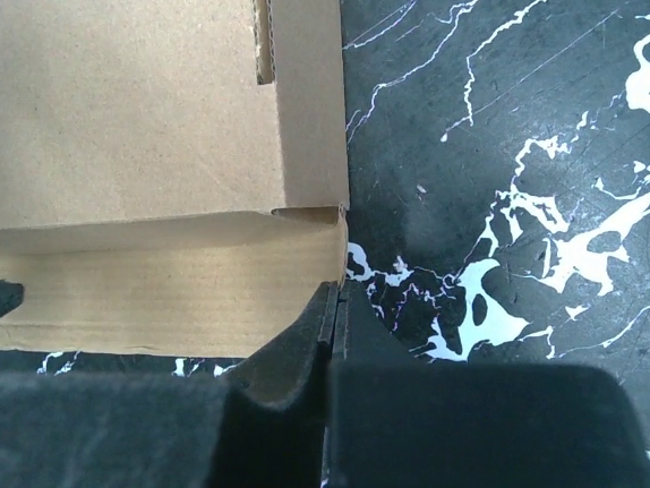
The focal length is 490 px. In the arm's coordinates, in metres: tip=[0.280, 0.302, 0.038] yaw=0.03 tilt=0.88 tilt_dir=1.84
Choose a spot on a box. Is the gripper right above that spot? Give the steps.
Box: pixel (116, 162)
Spot straight below the gripper: (356, 285)
Gap right in the picture: about -0.049 m
Gap up in the picture: about 0.036 m
Picture right, in the arm's axes = (cos(yaw), sin(yaw)) = (cos(0.03), sin(0.03)) = (1.000, 0.030)
Picture up, in the arm's axes = (-sin(yaw), cos(yaw)) = (-0.030, 1.000)
Move = gap right * picture right + gap up * picture up = -0.049 * (1.000, 0.030) + 0.036 * (-0.030, 1.000) = (-0.050, 0.035) m
Target = tip + move = (0.280, 0.302) + (-0.050, 0.035) = (0.230, 0.337) m
Length of the move = sqrt((-0.050)^2 + 0.035^2) = 0.061 m
Lined up (within 0.02 m)? 0.061 >= 0.02, so no
